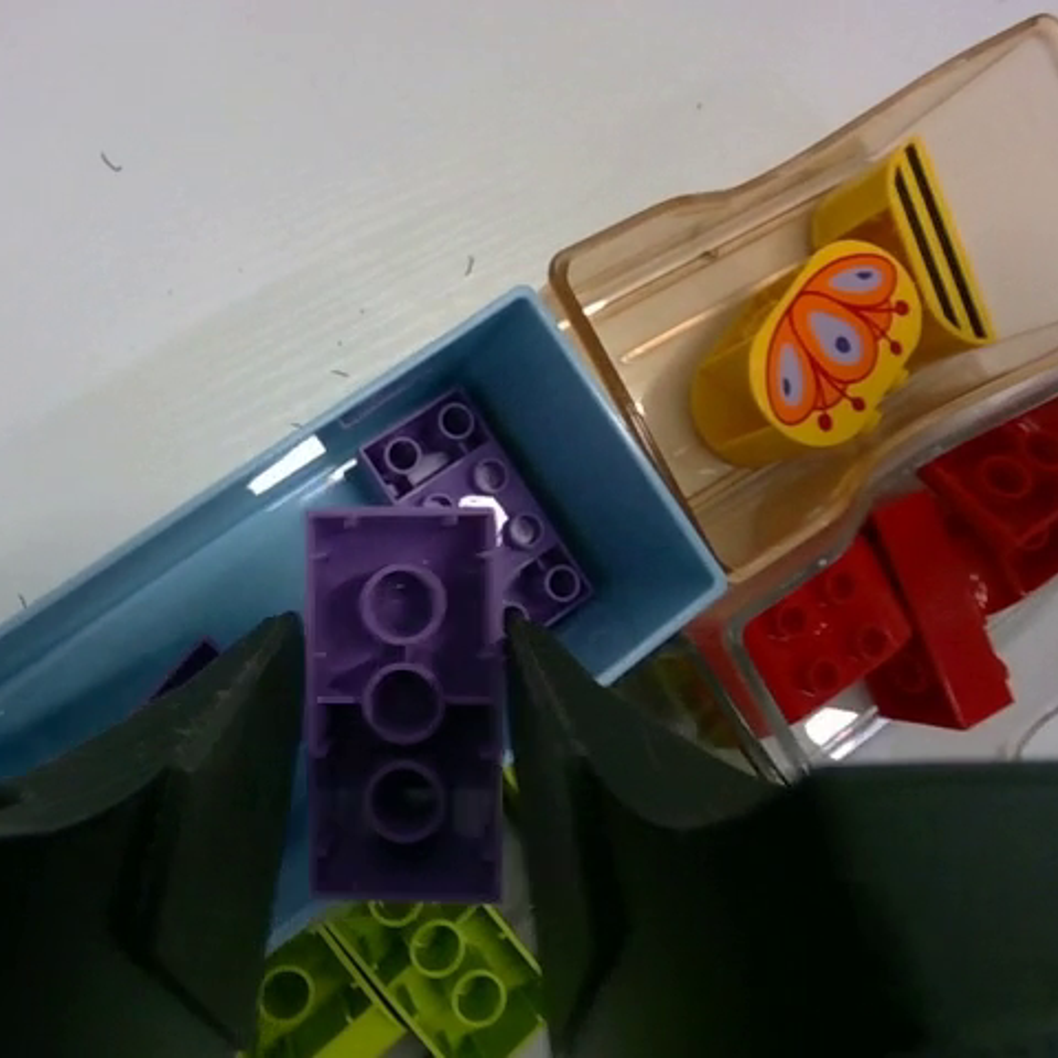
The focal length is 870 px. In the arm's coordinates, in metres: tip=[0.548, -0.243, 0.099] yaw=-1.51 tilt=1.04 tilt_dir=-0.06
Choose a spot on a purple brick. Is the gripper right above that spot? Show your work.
Purple brick: at (400, 616)
Spot straight below the gripper: (401, 637)
Offset right in the picture: about -0.001 m
Offset up in the picture: about 0.004 m
Picture right, in the arm's axes = (cos(yaw), sin(yaw)) = (cos(-1.51), sin(-1.51)) = (0.061, -0.998)
Picture up, in the arm's axes = (-sin(yaw), cos(yaw)) = (0.998, 0.061)
Move = offset right * picture right + offset up * picture up = -0.001 * (0.061, -0.998) + 0.004 * (0.998, 0.061) = (0.004, 0.001) m
Target = tip + move = (0.548, -0.243) + (0.004, 0.001) = (0.552, -0.242) m
Distance to move = sqrt(0.004^2 + 0.001^2) = 0.004 m
Lined up (within 0.02 m)? 0.004 < 0.02, so yes
